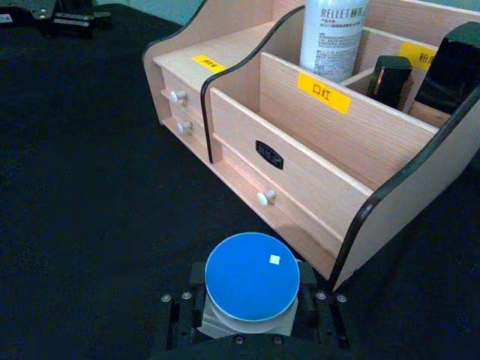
The blue lid is roughly 4.6 cm across.
Looking through the camera, the white bottle is about 20.5 cm away.
Seen from the camera, of the blue lid and the yellow label seen at (337,100) the further one is the yellow label.
